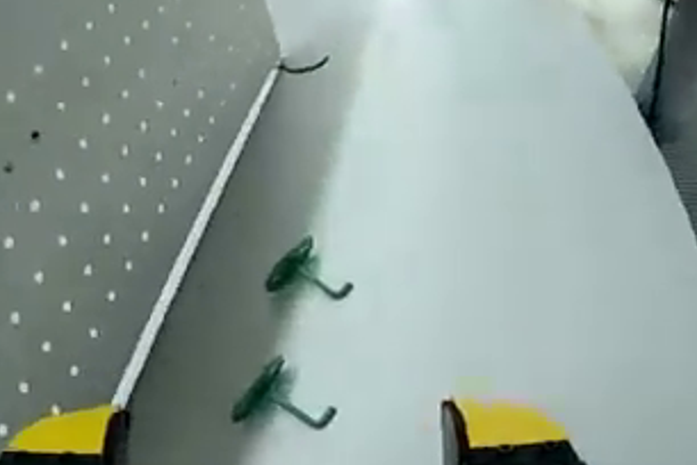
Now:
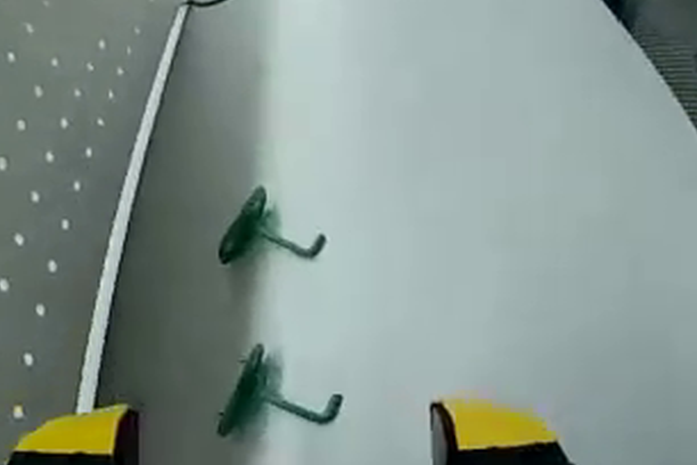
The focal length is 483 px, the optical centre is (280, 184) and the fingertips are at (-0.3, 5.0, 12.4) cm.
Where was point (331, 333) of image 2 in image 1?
[343, 358]
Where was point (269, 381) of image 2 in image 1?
[282, 387]
